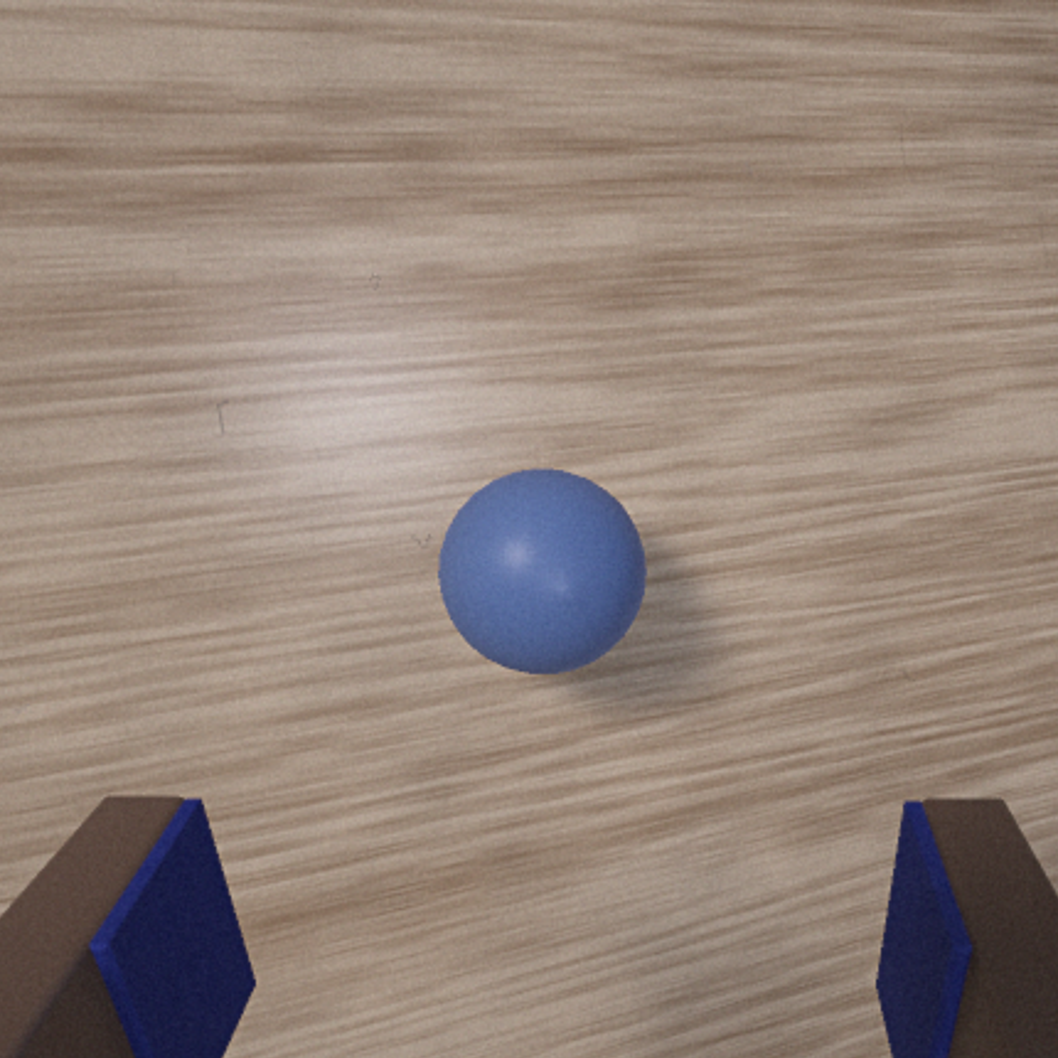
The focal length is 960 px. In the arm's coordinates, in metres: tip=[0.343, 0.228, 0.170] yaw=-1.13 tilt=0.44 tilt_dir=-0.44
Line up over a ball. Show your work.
Ball: at (542, 572)
Where the gripper would land: (433, 625)
Offset right in the picture ~ 0.014 m
Offset up in the picture ~ 0.016 m
Picture right, in the arm's axes = (cos(yaw), sin(yaw)) = (cos(-1.13), sin(-1.13)) = (0.427, -0.904)
Picture up, in the arm's axes = (-sin(yaw), cos(yaw)) = (0.904, 0.427)
Move = offset right * picture right + offset up * picture up = 0.014 * (0.427, -0.904) + 0.016 * (0.904, 0.427) = (0.020, -0.006) m
Target = tip + move = (0.343, 0.228) + (0.020, -0.006) = (0.363, 0.222) m
Length of the move = sqrt(0.020**2 + (-0.006)**2) = 0.021 m
Lined up already (within 0.02 m)? 0.021 >= 0.02, so no
